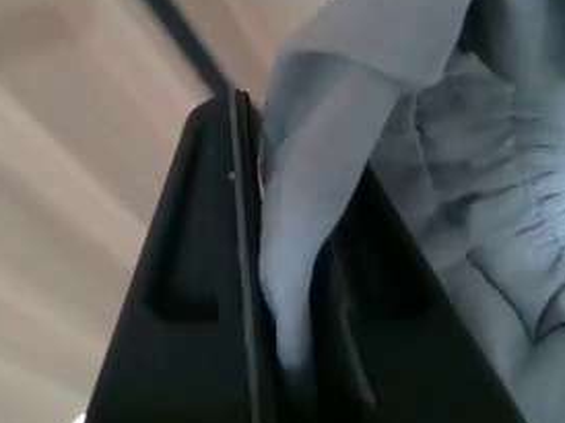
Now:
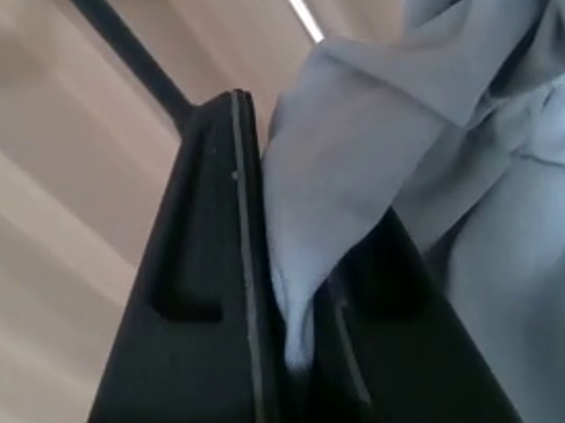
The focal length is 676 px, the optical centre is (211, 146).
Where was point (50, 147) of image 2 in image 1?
[79, 114]
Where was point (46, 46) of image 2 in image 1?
[83, 15]
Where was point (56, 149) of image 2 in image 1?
[85, 117]
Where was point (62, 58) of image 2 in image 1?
[98, 28]
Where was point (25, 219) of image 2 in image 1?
[49, 184]
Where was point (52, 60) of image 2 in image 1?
[88, 29]
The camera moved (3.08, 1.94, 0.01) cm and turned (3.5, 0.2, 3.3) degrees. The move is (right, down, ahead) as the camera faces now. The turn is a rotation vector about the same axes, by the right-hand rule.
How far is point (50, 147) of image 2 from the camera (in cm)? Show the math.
In image 1: (79, 114)
Lens distortion: small
Without the rotation = (79, 114) rotated by (-3.5, -0.2, -3.3) degrees = (76, 163)
Parallax in x = 76 - 50 = 26 px
Pixels from centre = 76 - 211 = -135 px
Depth = (focal length · move right - pixels from centre · move ahead) / parallax = (676 · 3.08 - (-135) · 0.01) / 26 = (2082.08 - (-1.35)) / 26 = 2083.43 / 26 = 80.1 cm
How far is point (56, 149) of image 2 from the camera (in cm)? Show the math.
In image 1: (85, 117)
Lens distortion: small
Without the rotation = (85, 117) rotated by (-3.5, -0.2, -3.3) degrees = (82, 166)
Parallax in x = 82 - 56 = 26 px
Pixels from centre = 82 - 211 = -129 px
Depth = (focal length · move right - pixels from centre · move ahead) / parallax = (676 · 3.08 - (-129) · 0.01) / 26 = (2082.08 - (-1.29)) / 26 = 2083.37 / 26 = 80.1 cm
